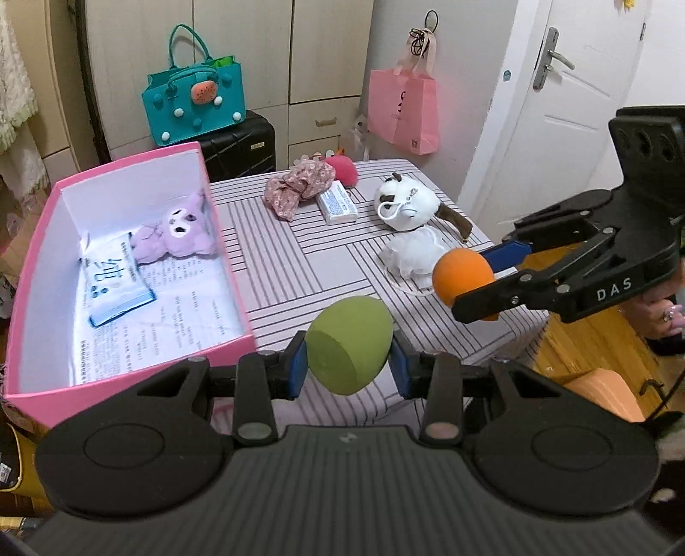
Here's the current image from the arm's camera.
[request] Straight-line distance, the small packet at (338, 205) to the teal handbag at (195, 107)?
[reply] Close to 65.5 cm.
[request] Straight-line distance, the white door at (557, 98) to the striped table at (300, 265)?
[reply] Close to 105.6 cm.
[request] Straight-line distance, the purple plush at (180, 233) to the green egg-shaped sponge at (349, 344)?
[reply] Close to 29.0 cm.
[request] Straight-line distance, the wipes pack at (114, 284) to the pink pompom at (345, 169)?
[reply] Close to 35.6 cm.
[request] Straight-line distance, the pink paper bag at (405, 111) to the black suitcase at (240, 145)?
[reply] Close to 55.2 cm.
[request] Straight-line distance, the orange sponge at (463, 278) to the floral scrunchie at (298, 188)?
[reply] Close to 26.8 cm.
